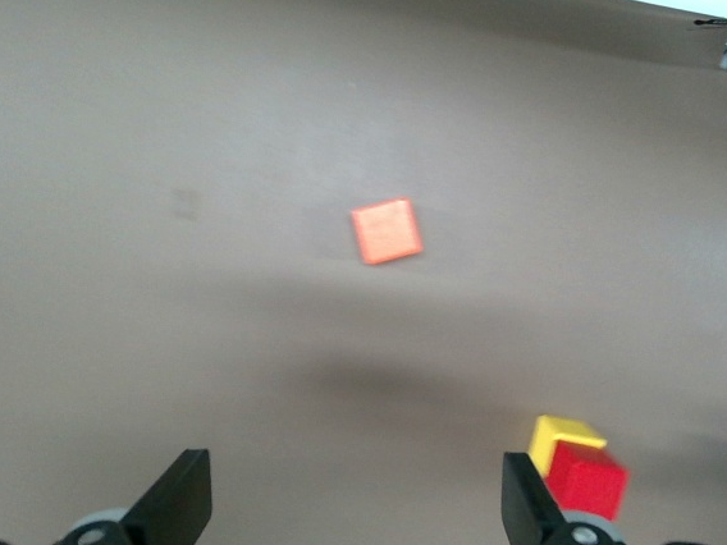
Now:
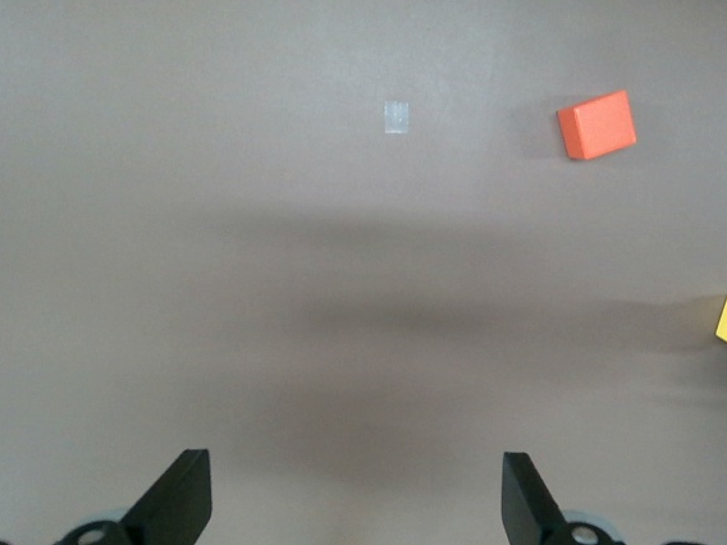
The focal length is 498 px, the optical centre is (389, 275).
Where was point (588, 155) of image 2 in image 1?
[374, 260]
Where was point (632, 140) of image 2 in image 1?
[419, 248]
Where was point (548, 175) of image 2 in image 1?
[345, 277]
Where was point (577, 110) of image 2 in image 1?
[362, 215]
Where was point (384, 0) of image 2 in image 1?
[178, 89]
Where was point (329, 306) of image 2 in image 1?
[104, 401]
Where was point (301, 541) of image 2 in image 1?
out of view
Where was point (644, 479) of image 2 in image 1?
out of view
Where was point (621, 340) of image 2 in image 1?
[427, 459]
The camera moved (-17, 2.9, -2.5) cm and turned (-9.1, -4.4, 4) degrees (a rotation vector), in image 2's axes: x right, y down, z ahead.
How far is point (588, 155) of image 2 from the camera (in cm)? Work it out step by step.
Same point in image 1: (374, 260)
Lens distortion: small
With the camera's turn undone = (374, 260) rotated by (9.1, 4.4, -4) degrees = (409, 180)
Parallax in x = 409 − 588 = -179 px
Pixels from centre = 409 − 389 = 20 px
Depth = (focal length × move right − pixels from centre × move ahead) ÷ parallax = (498 × (-17) − 20 × (-2.5)) ÷ (-179) = (-8466 − (-50)) ÷ (-179) = -8416 ÷ (-179) = 47.0 cm
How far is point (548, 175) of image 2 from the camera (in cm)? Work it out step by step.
Same point in image 1: (345, 277)
Lens distortion: small
With the camera's turn undone = (345, 277) rotated by (9.1, 4.4, -4) degrees = (381, 199)
Parallax in x = 381 − 548 = -167 px
Pixels from centre = 381 − 389 = -8 px
Depth = (focal length × move right − pixels from centre × move ahead) ÷ parallax = (498 × (-17) − (-8) × (-2.5)) ÷ (-167) = (-8466 − 20) ÷ (-167) = -8486 ÷ (-167) = 50.8 cm
